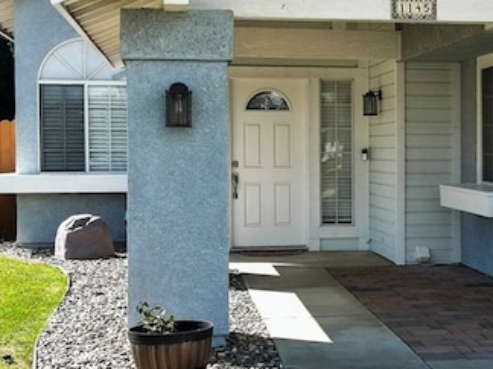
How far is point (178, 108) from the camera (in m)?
6.68
